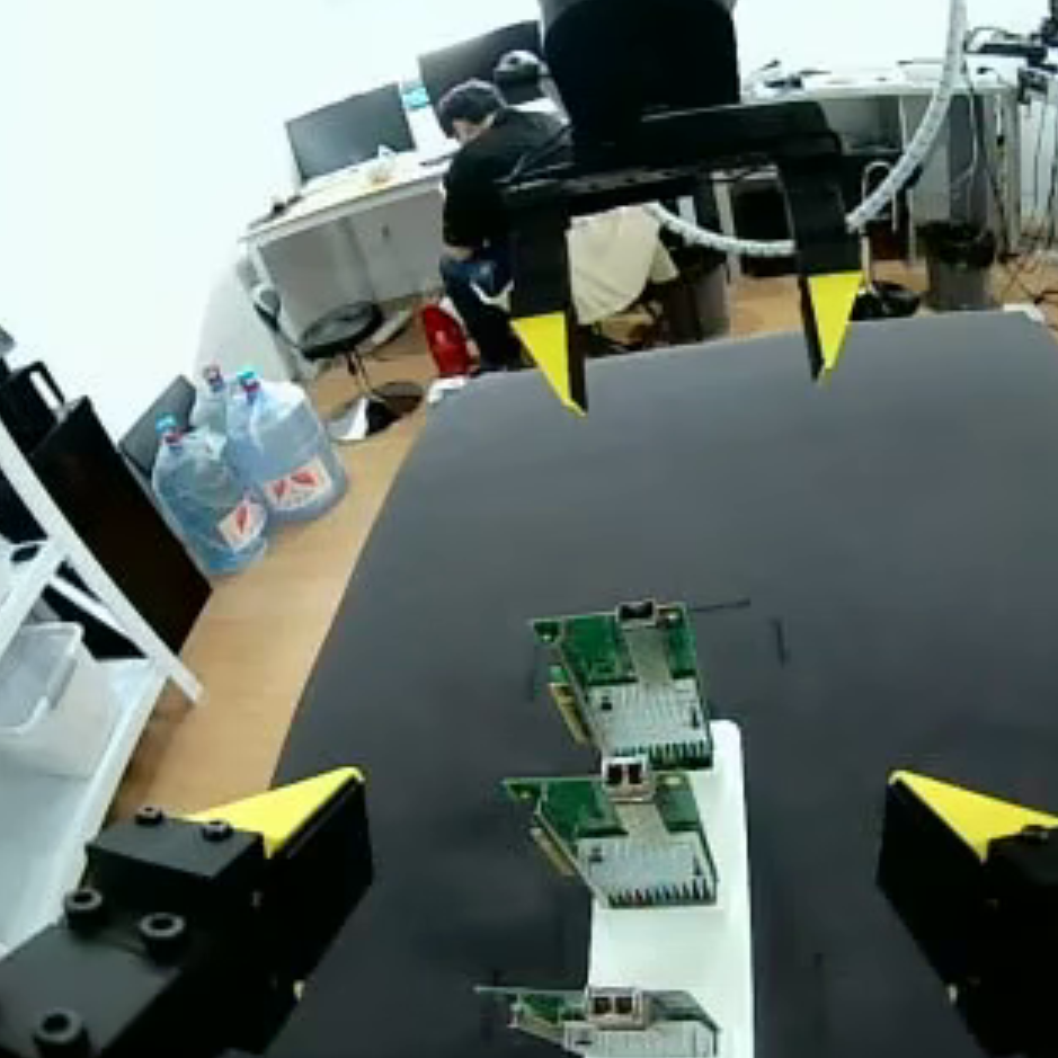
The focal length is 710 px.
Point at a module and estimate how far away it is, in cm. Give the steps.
Location: (623, 667)
Endpoints: (560, 703), (697, 679)
Size in the image = sqrt((697 - 560)**2 + (703 - 679)**2) = 139 px
True size ~ 6.4 cm
Distance = focal length * true size / size in the image = 710 * 6.4 / 139 = 32.7 cm
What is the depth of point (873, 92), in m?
2.008
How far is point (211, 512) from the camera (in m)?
1.832
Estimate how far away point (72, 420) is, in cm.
139.1
